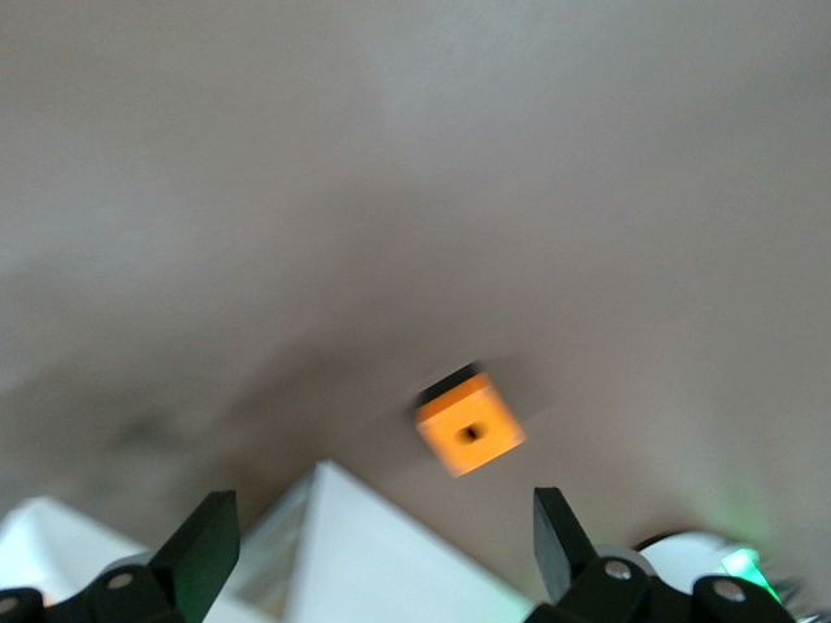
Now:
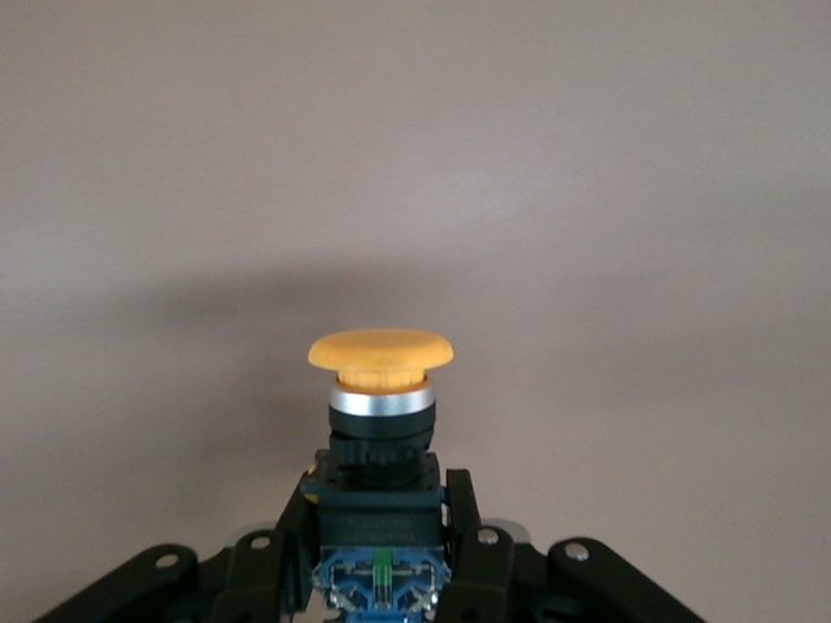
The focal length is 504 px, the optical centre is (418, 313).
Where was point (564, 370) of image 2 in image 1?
[629, 53]
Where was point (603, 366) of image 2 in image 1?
[655, 42]
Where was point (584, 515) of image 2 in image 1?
[664, 154]
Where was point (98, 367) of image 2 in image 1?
[339, 145]
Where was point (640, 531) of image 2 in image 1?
[705, 154]
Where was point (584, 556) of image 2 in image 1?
on the gripper
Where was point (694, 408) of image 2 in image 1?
[726, 53]
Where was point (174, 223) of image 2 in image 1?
[359, 33]
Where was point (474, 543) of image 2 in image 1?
on the gripper
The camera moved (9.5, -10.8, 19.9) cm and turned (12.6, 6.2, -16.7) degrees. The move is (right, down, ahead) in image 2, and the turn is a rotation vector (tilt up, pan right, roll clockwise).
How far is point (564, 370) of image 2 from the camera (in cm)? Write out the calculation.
Match in image 1: (629, 53)
Lens distortion: small
Corrected for the turn = (629, 53) rotated by (-12.6, -6.2, 16.7) degrees = (599, 242)
Shift in y = 242 - 370 = -128 px
Pixels from centre = 242 - 313 = -71 px
Depth = (focal length · move down - pixels from centre · move ahead) / shift = (504 · (-10.8) - (-71) · 19.9) / (-128) = (-5443.2 - (-1412.9)) / (-128) = -4030.3 / (-128) = 31.5 cm
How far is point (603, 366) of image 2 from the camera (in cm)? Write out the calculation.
Match in image 1: (655, 42)
Lens distortion: small
Corrected for the turn = (655, 42) rotated by (-12.6, -6.2, 16.7) degrees = (622, 240)
Shift in y = 240 - 366 = -126 px
Pixels from centre = 240 - 313 = -73 px
Depth = (focal length · move down - pixels from centre · move ahead) / shift = (504 · (-10.8) - (-73) · 19.9) / (-126) = (-5443.2 - (-1452.7)) / (-126) = -3990.5 / (-126) = 31.7 cm
